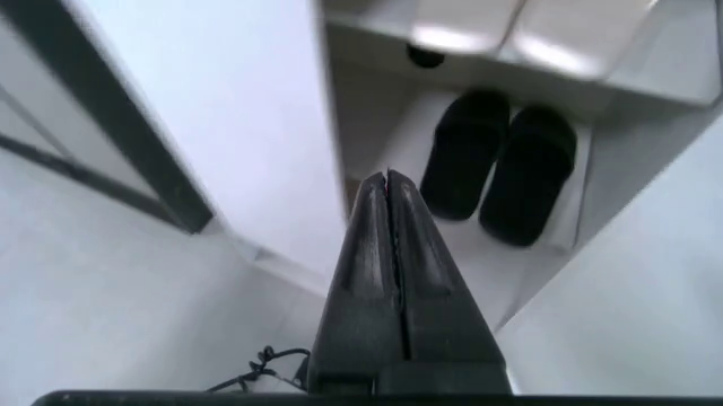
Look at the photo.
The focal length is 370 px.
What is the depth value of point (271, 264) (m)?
I'd estimate 0.817 meters.
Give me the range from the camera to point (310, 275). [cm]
Approximately 78.3 centimeters.
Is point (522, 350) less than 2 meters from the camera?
Yes
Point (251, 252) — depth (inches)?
About 32.4 inches from the camera.
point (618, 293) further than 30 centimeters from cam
Yes
